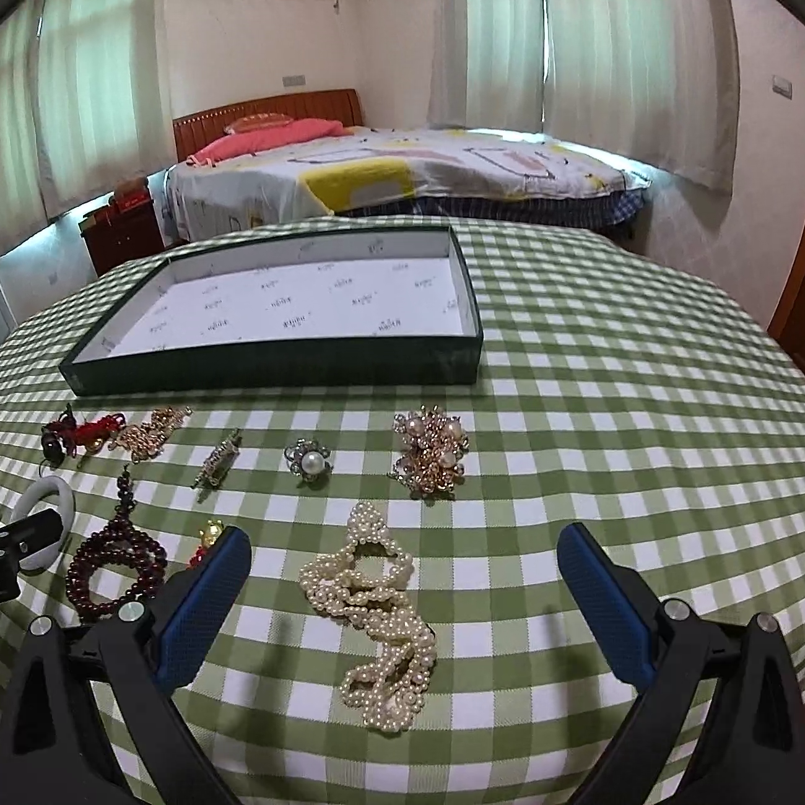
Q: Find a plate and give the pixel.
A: not found
Q: Where in the image do you see a gold-and-pearl cluster brooch, and how far from the camera (in meters)?
A: (431, 457), 0.174 m
